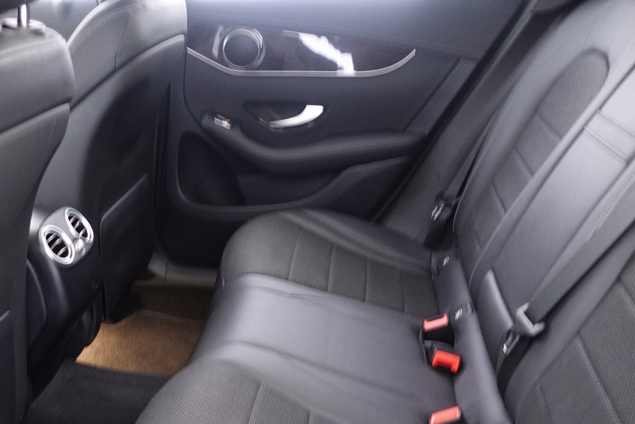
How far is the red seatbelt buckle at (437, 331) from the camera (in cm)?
136.5
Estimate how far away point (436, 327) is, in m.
1.352
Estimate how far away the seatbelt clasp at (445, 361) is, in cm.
129.9
